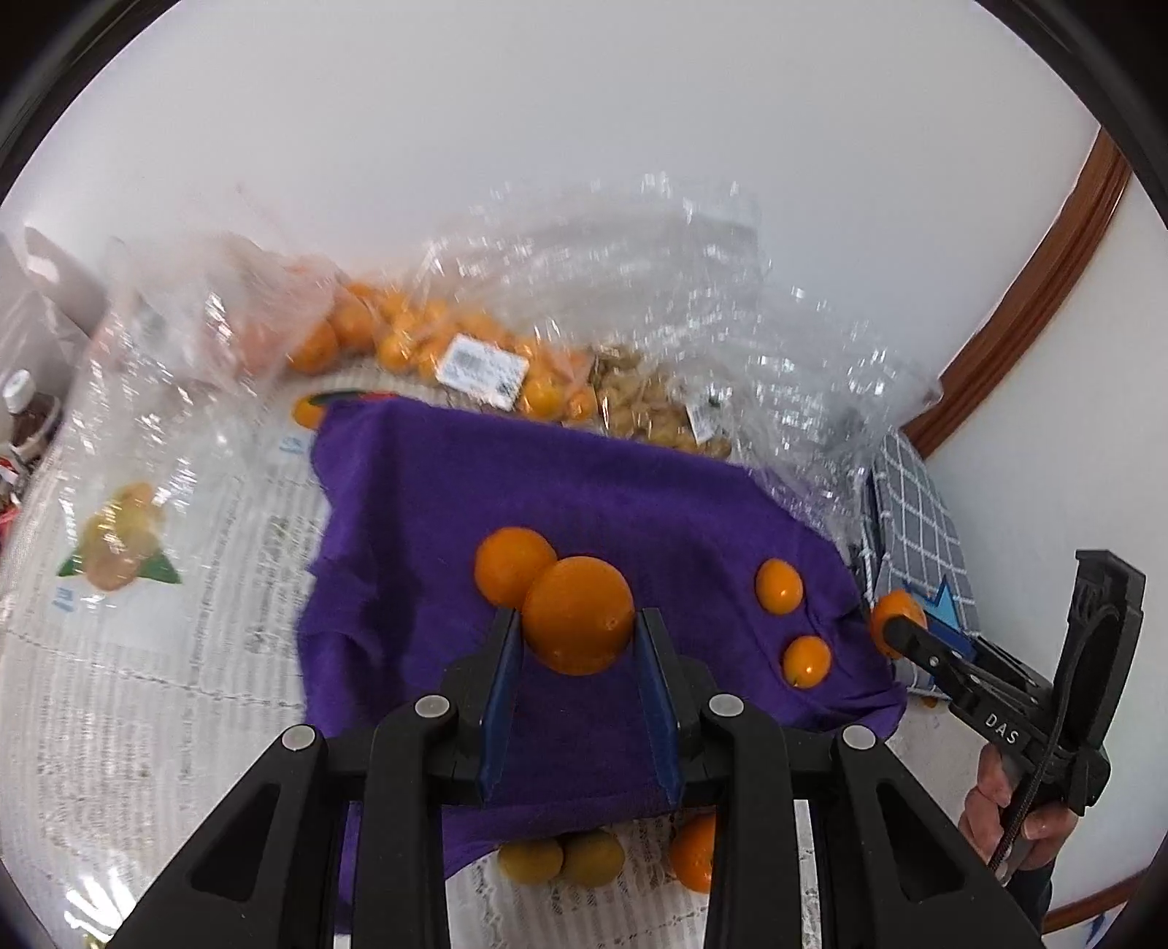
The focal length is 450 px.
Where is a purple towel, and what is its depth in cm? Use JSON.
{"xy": [420, 482], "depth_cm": 23.1}
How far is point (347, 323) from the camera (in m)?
0.277
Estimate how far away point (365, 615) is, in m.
0.151
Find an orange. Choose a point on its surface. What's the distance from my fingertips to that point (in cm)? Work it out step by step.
Where the fingertips would meet: at (575, 624), depth: about 13.1 cm
Orange: at (577, 607), depth: about 11.3 cm
Ahead = object depth - fingertip depth = 11.3 - 13.1 = -1.8 cm
Right of the fingertips: about 0.1 cm
Down from the fingertips: about -0.9 cm
Total distance = sqrt(ahead^2 + right^2 + down^2) = sqrt((-1.8)^2 + 0.1^2 + (-0.9)^2) = 2.0 cm
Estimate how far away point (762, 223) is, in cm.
32.4
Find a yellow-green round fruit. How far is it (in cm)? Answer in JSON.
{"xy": [525, 861], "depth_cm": 13.0}
